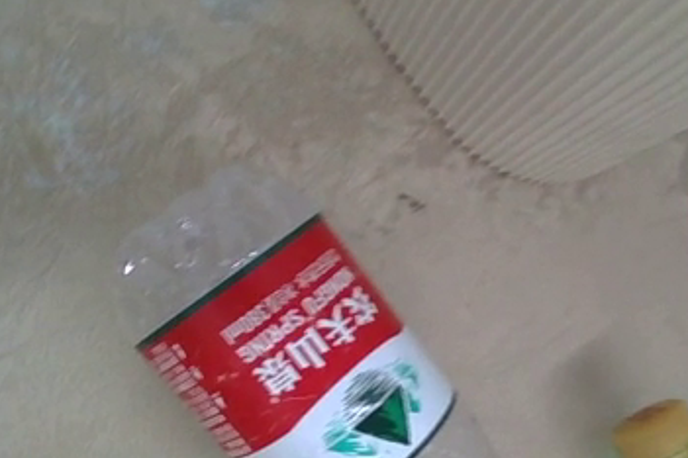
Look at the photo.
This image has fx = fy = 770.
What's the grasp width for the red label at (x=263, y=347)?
~37 millimetres
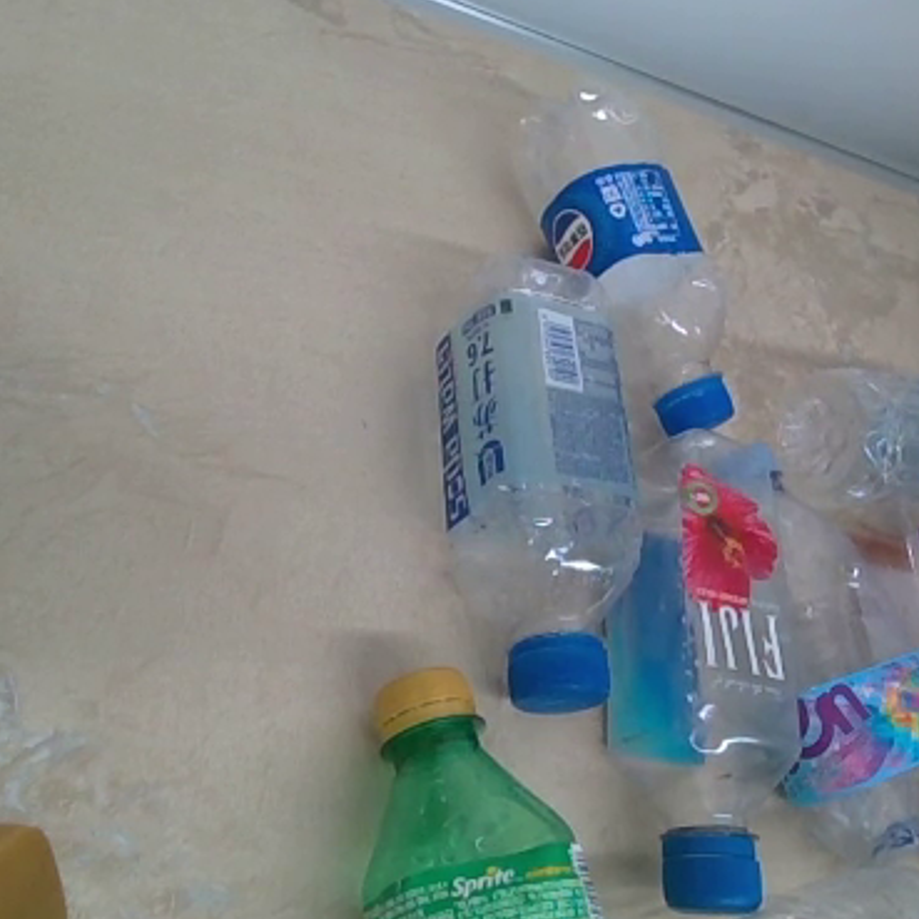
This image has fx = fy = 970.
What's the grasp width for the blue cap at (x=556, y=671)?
~32 millimetres
